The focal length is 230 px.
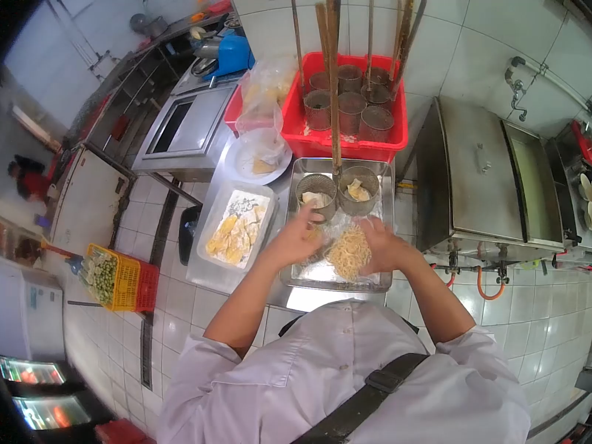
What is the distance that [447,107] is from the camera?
663 mm

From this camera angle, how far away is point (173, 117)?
37.33 inches

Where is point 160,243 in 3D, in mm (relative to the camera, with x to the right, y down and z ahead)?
(-1187, 186, 1735)

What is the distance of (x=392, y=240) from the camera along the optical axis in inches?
16.08

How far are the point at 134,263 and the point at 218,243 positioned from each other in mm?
1293

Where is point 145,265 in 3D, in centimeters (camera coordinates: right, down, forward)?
(-120.1, 33.9, 149.5)

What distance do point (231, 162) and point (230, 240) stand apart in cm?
26.0

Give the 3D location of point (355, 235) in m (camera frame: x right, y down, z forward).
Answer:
(0.135, 0.030, 0.511)

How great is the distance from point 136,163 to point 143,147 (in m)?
0.085

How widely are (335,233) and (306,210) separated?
178mm

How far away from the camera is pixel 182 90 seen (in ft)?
3.266

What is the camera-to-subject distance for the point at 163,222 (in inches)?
70.53

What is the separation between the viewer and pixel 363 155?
666mm

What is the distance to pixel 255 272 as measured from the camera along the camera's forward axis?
0.393 meters

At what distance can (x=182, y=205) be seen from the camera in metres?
1.718

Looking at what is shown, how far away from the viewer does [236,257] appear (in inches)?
24.74
